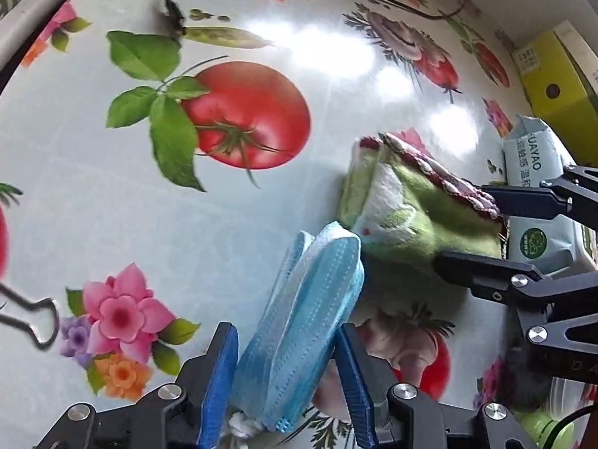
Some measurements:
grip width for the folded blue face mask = 2.9cm
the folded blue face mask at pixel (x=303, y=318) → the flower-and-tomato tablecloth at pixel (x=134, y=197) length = 8.7cm
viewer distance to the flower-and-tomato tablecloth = 12.3cm
